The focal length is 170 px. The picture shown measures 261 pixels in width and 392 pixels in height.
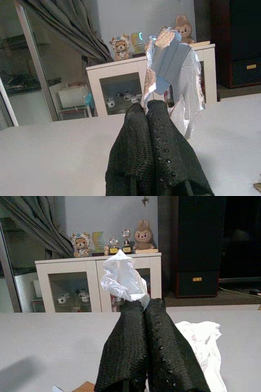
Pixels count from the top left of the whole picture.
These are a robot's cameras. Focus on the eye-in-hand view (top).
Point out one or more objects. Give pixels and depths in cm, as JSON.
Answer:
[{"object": "silvery-blue wrapper", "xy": [173, 69], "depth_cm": 14.0}]

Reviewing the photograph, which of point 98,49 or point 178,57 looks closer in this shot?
point 178,57

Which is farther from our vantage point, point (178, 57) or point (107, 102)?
point (107, 102)

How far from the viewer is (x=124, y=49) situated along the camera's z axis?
3.729 feet

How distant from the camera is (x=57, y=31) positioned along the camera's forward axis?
118.0cm

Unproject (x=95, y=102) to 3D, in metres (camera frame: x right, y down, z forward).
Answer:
(-0.215, 0.035, 1.001)

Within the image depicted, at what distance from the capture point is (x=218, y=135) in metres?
0.367

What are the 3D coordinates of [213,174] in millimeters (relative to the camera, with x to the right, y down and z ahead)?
(134, 127, 268)

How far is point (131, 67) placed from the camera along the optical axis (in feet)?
3.105

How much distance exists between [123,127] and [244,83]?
1075mm

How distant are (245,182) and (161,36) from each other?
259mm

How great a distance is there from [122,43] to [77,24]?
34.3 centimetres

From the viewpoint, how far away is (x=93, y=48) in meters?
1.209

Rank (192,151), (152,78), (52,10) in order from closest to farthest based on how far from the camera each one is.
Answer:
(192,151) → (152,78) → (52,10)

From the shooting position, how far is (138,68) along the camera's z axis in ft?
3.098

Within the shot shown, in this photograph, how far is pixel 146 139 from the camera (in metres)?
0.064

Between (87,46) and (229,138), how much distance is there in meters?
1.105

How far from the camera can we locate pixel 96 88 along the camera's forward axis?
985mm
